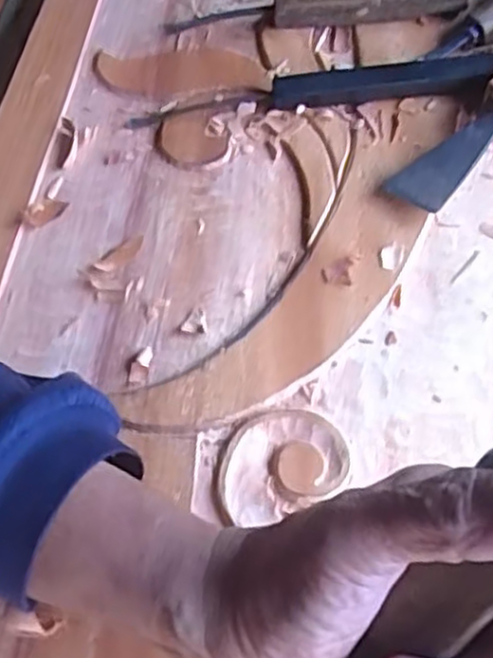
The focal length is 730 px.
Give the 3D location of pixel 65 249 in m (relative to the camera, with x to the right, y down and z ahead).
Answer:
(-0.108, -0.048, 0.438)

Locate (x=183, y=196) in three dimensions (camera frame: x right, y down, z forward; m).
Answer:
(-0.040, -0.083, 0.450)

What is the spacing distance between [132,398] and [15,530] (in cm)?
10.4

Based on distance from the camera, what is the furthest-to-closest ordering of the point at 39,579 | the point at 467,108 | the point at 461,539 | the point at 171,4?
1. the point at 171,4
2. the point at 467,108
3. the point at 39,579
4. the point at 461,539

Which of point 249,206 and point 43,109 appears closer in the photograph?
point 249,206

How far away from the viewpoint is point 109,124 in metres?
0.482

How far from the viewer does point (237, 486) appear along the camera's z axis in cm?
36.7

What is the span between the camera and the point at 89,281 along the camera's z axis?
0.424 metres

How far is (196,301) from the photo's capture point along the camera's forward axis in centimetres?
41.4

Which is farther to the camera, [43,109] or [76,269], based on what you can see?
[43,109]

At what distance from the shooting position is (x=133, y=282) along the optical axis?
1.375 ft

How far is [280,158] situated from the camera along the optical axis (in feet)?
1.503

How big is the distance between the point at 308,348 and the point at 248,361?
0.107 feet

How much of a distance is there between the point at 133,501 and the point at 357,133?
283mm

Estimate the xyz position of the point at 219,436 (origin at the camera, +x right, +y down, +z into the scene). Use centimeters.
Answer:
(-1.3, 5.3, 37.7)

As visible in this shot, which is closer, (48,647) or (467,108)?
(48,647)

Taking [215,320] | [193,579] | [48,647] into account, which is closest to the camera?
[193,579]

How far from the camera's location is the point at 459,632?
0.770ft

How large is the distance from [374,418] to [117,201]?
0.207m

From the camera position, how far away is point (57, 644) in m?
0.336

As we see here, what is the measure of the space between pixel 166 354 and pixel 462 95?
0.831ft

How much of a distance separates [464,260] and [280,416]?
14.2 centimetres

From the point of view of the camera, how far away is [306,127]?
46.4cm
